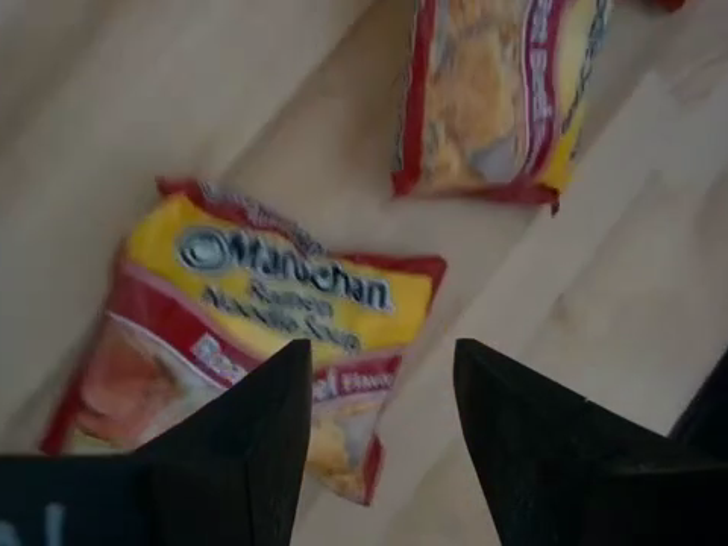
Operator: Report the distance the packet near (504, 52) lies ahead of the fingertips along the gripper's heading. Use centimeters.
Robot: About 11.0 centimeters.
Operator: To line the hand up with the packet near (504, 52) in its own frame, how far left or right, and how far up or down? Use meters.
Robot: It's 0.051 meters to the right and 0.072 meters up.
